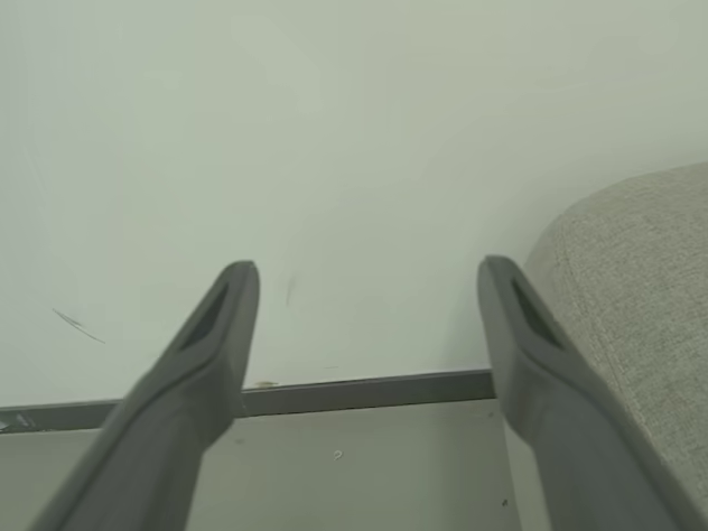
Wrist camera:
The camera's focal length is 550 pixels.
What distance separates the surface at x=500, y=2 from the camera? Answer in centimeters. About 38.9 centimeters
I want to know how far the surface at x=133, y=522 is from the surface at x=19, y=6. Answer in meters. About 0.475 meters
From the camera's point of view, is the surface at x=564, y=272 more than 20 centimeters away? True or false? True
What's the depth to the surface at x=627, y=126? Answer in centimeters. About 43.9 centimeters
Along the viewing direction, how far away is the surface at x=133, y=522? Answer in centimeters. About 6.3 centimeters
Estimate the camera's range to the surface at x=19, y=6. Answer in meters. About 0.409 meters
